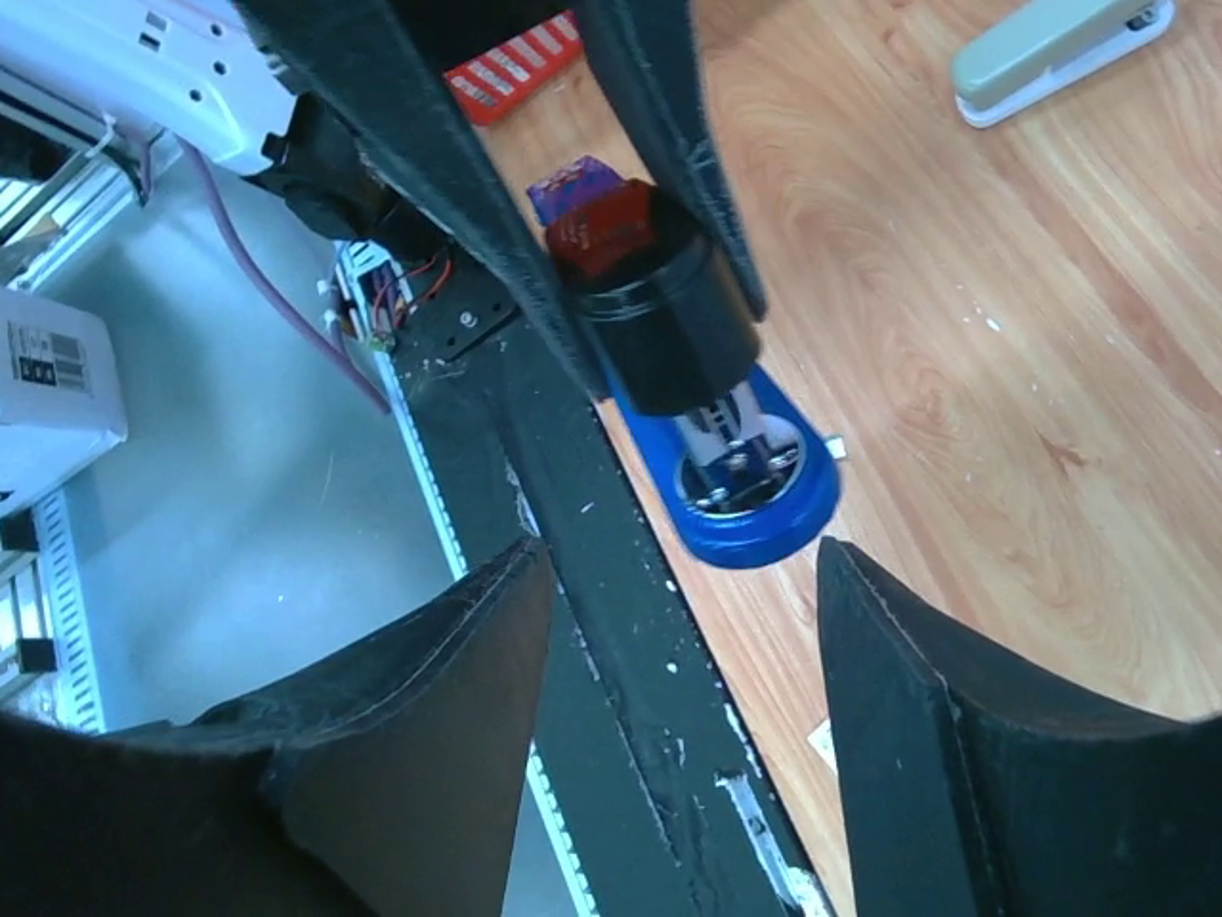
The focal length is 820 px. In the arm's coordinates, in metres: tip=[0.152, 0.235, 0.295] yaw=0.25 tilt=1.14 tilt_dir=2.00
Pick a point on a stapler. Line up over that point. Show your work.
Stapler: pixel (1058, 39)
Where the gripper would land: (685, 561)
Gap right in the image ≈ 0.101 m
Gap up in the image ≈ 0.260 m
Image right, in the arm's axes = (cos(yaw), sin(yaw)) = (cos(0.25), sin(0.25)) = (0.969, 0.247)
Image up, in the arm's axes = (-sin(yaw), cos(yaw)) = (-0.247, 0.969)
Move = gap right × image right + gap up × image up = 0.101 × (0.969, 0.247) + 0.260 × (-0.247, 0.969) = (0.034, 0.277) m
Target = tip + move = (0.152, 0.235) + (0.034, 0.277) = (0.186, 0.512) m
Length of the move = √(0.034² + 0.277²) = 0.279 m
Already lined up (within 0.02 m)? 0.279 ≥ 0.02, so no
